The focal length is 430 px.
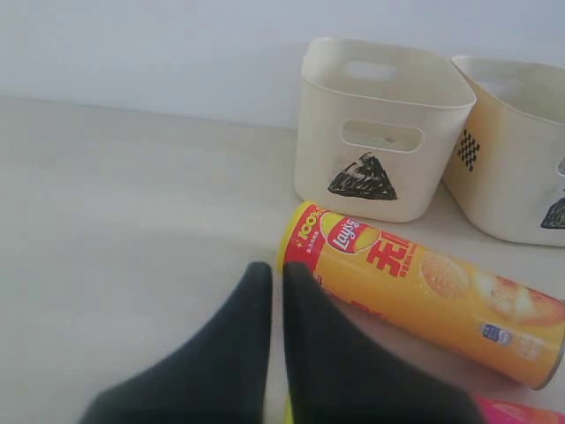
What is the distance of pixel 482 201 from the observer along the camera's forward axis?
49.2 cm

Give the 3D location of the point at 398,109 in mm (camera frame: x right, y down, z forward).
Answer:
(109, -77, 404)

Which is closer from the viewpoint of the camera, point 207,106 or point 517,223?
point 517,223

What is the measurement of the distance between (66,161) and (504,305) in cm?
49.7

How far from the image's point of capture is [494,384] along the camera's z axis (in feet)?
1.090

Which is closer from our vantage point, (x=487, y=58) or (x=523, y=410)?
(x=523, y=410)

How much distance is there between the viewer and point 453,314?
316 millimetres

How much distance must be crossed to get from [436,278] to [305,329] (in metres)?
0.275

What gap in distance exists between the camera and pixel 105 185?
50.7 cm

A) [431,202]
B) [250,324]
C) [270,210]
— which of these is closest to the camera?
[250,324]

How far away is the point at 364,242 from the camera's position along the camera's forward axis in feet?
1.149

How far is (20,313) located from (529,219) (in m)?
0.492

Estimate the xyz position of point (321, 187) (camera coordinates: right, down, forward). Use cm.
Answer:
(4.6, -0.5, 48.6)

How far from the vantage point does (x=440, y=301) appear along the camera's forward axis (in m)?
0.319

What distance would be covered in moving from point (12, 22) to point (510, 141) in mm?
666

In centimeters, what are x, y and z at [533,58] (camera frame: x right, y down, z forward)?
(34.9, -18.4, 60.7)

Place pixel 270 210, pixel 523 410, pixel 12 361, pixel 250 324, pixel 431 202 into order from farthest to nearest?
pixel 431 202
pixel 270 210
pixel 12 361
pixel 523 410
pixel 250 324

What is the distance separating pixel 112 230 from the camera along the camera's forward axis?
1.447 feet

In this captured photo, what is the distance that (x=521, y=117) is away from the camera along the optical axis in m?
0.415

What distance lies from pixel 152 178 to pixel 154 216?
0.079 m

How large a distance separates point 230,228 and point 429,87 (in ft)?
1.068

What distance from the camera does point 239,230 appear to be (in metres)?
0.461

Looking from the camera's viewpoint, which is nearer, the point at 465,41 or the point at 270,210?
the point at 270,210
